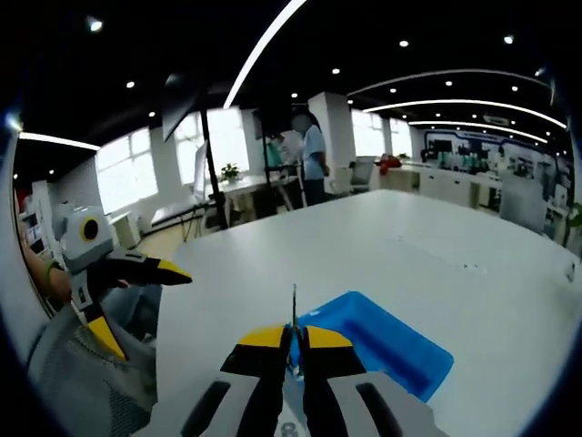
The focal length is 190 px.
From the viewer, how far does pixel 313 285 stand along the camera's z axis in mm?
345

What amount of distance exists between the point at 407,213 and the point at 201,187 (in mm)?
817

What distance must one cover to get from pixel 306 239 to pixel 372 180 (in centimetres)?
259.1

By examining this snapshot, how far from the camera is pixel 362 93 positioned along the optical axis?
10.989 feet

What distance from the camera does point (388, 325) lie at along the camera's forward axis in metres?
0.185

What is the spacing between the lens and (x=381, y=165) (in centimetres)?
256.8

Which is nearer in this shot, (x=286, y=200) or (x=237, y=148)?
(x=286, y=200)

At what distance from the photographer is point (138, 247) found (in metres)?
2.887

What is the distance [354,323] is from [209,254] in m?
0.439

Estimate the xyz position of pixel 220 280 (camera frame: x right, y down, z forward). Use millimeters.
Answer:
(-159, 104, 390)

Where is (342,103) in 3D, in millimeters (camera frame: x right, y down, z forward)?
(1049, -2784, 3341)

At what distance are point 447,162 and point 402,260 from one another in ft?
16.467

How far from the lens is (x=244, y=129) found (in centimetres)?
379.9

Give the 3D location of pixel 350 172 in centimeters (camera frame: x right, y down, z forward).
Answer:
(94.6, -100.6, 297.6)

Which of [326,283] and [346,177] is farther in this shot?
[346,177]

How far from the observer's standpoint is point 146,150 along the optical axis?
9.719 ft

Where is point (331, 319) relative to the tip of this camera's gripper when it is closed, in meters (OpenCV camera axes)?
(0.045, 0.050, 0.104)

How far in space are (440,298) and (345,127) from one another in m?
4.159

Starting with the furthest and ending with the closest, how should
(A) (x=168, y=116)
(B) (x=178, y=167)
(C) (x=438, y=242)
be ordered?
1. (B) (x=178, y=167)
2. (A) (x=168, y=116)
3. (C) (x=438, y=242)

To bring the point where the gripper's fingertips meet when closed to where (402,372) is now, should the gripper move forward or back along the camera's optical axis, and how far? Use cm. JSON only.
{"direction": "forward", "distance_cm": 2.5}

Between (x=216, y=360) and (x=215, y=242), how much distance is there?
1.454ft

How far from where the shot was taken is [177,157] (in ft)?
11.073

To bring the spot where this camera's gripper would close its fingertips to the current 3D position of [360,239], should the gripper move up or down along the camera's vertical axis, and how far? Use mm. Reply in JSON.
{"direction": "up", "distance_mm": 44}

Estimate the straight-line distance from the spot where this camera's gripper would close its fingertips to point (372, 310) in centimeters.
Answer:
12.9

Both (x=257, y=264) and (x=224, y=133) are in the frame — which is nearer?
(x=257, y=264)

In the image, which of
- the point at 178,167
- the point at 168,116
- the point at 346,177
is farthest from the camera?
the point at 178,167

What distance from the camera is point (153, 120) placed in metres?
2.783
